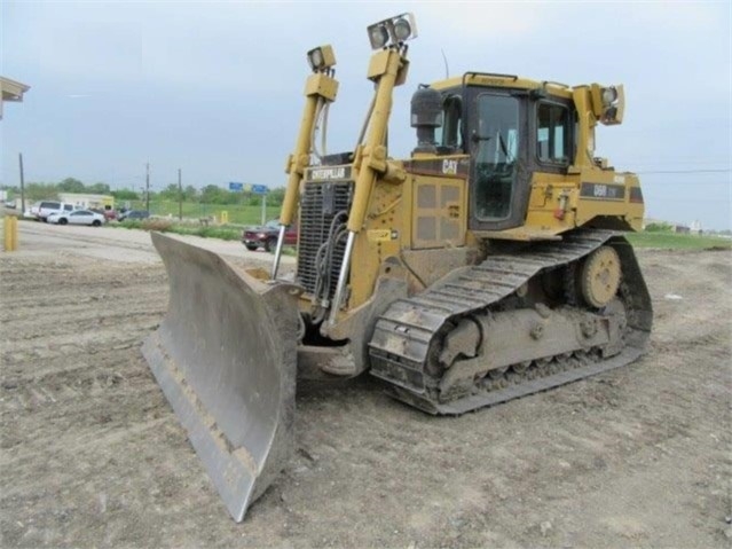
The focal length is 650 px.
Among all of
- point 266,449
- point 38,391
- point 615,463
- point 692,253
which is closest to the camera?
point 266,449

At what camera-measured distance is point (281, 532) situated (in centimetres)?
331

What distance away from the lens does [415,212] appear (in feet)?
18.6

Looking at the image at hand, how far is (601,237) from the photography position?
650cm

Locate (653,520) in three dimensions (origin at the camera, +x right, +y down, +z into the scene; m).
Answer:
(1.59, 1.36, 3.57)

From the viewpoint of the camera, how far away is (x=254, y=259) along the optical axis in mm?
17562

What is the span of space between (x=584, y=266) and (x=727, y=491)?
2830 mm

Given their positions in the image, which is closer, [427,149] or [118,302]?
[427,149]

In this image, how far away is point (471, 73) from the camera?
19.7 feet

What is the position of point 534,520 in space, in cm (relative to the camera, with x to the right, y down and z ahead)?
(92, 134, 352)

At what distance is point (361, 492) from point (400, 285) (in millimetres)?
2112

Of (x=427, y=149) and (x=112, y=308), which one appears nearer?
(x=427, y=149)

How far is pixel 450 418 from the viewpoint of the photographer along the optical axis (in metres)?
5.00

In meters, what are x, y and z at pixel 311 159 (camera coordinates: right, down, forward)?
(-0.54, -1.12, 6.31)

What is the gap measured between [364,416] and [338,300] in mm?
937

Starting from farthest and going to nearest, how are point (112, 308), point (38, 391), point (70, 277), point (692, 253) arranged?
point (692, 253) → point (70, 277) → point (112, 308) → point (38, 391)

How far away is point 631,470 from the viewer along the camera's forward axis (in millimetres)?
4219

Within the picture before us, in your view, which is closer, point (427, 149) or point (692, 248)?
point (427, 149)

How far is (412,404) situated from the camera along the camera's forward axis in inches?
200

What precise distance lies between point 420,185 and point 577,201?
1731mm

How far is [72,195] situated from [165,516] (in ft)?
277

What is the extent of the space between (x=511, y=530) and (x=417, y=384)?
1.57 meters

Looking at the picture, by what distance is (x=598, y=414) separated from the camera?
5.27m
